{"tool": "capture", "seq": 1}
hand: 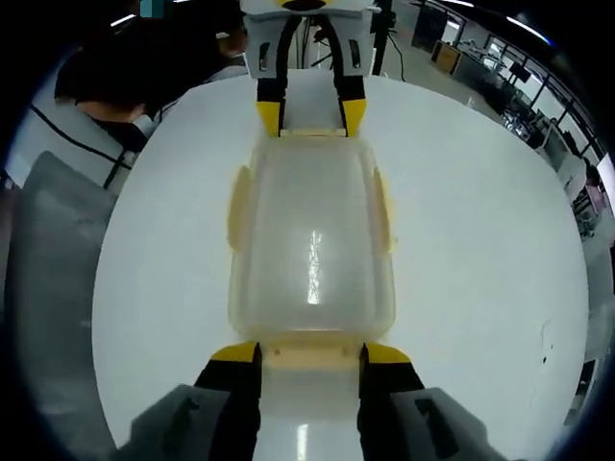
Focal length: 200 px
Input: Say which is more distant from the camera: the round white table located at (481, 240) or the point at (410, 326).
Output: round white table located at (481, 240)
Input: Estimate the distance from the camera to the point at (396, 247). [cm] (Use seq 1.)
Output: 14.7
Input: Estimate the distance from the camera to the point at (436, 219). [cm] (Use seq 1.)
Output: 15.8
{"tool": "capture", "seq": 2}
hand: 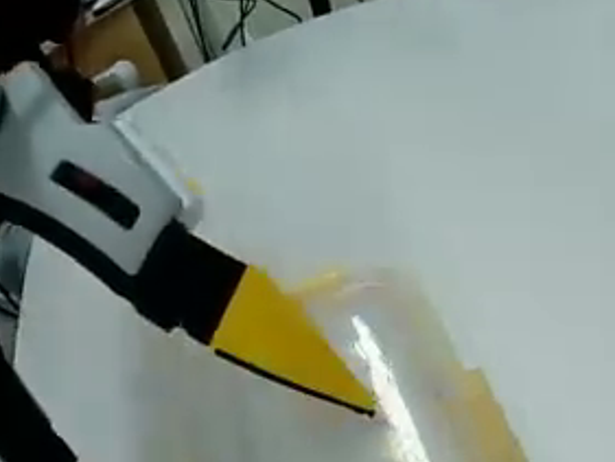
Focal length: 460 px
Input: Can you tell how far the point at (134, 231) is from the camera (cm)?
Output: 10.4
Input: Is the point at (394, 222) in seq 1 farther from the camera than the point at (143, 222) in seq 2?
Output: yep
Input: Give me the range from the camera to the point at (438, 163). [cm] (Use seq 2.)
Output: 30.3
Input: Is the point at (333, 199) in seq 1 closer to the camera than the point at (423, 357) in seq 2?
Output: yep
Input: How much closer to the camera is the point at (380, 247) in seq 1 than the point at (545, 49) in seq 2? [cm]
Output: 23.5
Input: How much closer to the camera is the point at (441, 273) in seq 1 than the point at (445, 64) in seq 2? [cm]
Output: 25.0
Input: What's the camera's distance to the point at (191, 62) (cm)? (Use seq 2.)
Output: 207.9
